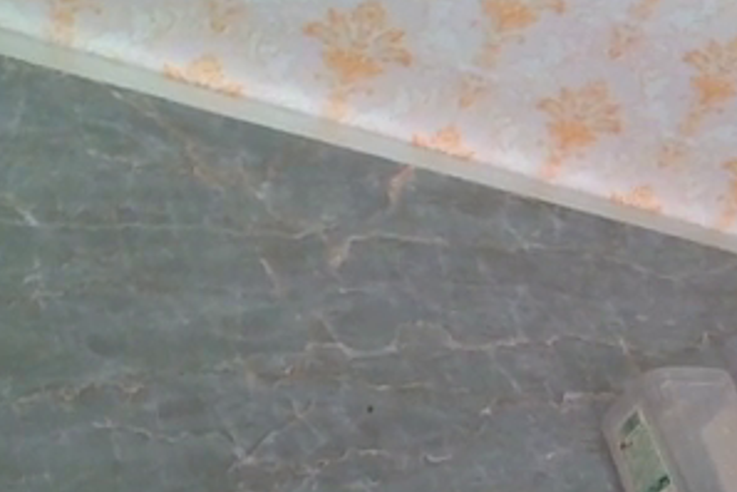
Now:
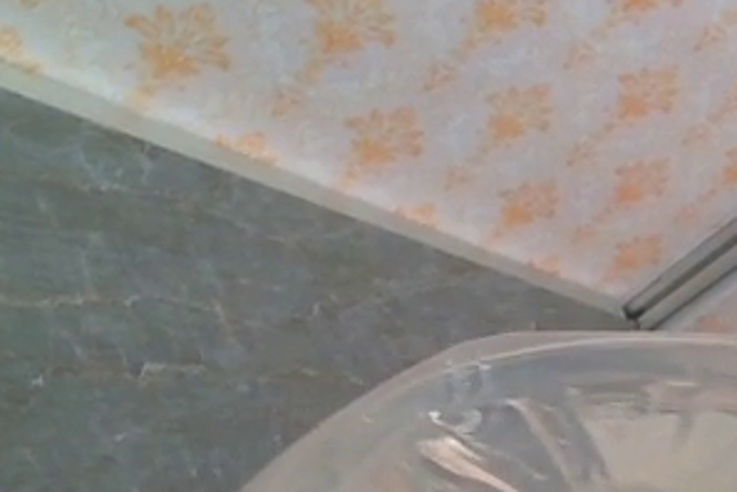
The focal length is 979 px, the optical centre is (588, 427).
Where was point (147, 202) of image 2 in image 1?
[560, 256]
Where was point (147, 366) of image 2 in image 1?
[567, 395]
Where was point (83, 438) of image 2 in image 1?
[522, 457]
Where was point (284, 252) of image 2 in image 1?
[674, 289]
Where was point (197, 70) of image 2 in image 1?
[594, 138]
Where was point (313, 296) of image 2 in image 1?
[702, 327]
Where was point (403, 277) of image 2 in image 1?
out of view
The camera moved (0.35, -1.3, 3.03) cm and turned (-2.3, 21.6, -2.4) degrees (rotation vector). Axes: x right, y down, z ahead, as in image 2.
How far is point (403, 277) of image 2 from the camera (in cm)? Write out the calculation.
Match in image 1: out of view, so can't triangulate
Estimated depth ≈ 63.6 cm
